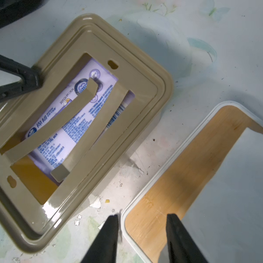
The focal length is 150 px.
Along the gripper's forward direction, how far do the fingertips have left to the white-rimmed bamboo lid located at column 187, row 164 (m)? 0.066
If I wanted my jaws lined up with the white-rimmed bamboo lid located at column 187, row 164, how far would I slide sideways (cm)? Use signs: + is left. -5.2
